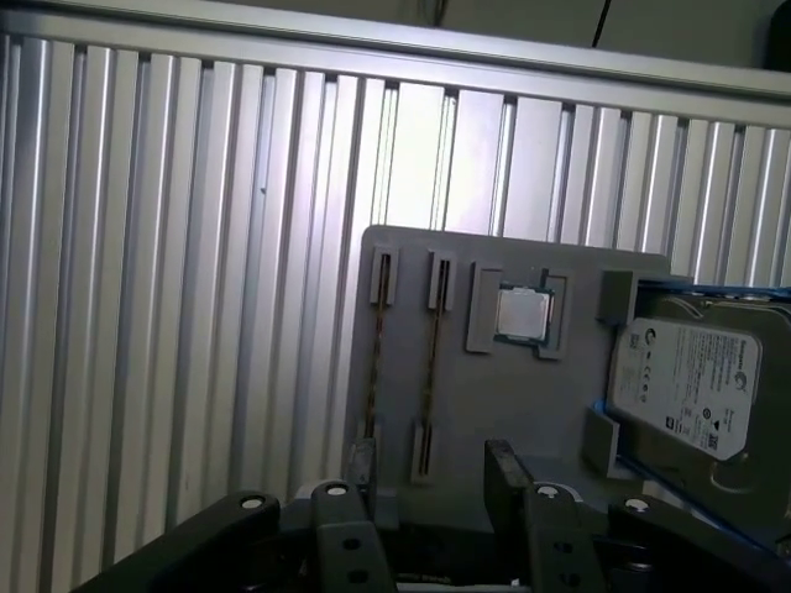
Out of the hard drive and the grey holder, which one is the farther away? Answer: The grey holder.
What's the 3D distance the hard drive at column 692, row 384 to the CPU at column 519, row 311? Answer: 10 cm.
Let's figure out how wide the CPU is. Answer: 3 cm.
